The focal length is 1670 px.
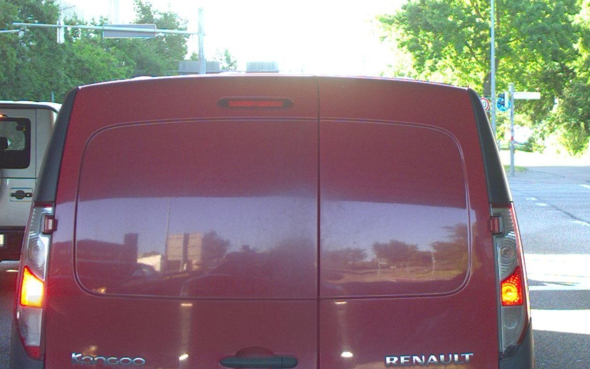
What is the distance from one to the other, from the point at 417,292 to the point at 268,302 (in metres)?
0.46

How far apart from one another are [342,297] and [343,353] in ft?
0.55

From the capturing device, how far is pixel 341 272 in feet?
16.6

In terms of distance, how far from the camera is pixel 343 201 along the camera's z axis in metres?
5.10

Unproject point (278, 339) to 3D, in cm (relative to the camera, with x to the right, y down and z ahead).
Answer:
(-5, 47, 506)

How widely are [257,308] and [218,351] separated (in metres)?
0.18

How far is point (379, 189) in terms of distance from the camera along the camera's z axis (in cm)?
512

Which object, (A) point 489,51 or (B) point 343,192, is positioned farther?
(A) point 489,51

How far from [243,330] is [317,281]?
27cm

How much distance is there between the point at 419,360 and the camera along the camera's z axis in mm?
5076

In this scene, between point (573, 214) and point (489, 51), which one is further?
point (489, 51)

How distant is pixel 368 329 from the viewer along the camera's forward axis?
5.08 metres

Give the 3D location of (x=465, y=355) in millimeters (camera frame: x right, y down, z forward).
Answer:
(524, 522, 5121)

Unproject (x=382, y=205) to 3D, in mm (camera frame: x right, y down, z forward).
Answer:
(268, 63, 5112)

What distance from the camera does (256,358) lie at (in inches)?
199

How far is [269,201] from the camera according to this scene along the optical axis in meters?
5.09

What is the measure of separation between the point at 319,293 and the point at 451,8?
6857 cm

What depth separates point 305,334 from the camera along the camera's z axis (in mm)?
5065

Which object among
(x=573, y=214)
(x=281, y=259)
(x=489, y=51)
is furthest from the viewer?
(x=489, y=51)

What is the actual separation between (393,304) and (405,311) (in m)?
0.05

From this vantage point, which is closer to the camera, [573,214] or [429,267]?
[429,267]

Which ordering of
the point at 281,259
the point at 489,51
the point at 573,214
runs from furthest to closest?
the point at 489,51 > the point at 573,214 > the point at 281,259

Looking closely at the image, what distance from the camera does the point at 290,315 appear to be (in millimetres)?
5058
